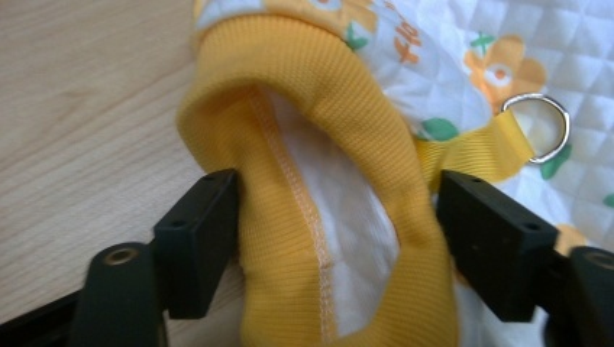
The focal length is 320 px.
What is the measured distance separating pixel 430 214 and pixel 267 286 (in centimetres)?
4.6

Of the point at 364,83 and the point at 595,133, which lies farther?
the point at 595,133

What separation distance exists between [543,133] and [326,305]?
3.72 inches

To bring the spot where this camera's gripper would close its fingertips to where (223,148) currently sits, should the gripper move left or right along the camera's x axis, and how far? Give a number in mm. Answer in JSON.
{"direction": "left", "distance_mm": 33}

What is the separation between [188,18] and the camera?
0.128 metres

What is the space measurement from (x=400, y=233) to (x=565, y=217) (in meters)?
0.062

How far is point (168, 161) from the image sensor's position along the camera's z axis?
0.109 m

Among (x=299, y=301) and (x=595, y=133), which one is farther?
(x=595, y=133)

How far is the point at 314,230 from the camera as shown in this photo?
0.084 metres

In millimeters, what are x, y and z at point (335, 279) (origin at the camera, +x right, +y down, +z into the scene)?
(7, 28, 83)

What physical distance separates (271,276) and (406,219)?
1.49 inches

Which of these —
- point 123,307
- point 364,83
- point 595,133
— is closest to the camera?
point 123,307

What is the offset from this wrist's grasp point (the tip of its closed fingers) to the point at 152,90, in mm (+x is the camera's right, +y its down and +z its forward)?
(-67, -39, 4)

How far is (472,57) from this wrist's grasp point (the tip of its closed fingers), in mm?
72

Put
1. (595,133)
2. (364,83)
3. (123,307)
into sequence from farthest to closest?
1. (595,133)
2. (364,83)
3. (123,307)

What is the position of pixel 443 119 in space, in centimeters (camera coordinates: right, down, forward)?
(3.7, -1.5, 8.6)

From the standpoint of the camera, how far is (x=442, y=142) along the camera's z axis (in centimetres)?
8.7

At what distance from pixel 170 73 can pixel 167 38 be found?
0.017 meters

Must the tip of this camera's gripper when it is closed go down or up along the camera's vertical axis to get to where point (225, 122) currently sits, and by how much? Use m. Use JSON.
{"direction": "up", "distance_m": 0.021}

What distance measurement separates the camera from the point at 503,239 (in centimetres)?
6.5

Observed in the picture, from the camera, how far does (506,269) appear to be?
0.064 m

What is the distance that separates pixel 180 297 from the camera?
0.063 metres

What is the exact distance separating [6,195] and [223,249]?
0.271ft

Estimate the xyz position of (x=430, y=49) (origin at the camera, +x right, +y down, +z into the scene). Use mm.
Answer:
(34, -35, 87)

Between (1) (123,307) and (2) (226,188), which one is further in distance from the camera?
(2) (226,188)

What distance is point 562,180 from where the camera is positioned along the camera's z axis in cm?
10.4

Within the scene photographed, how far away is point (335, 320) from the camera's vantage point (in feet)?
0.265
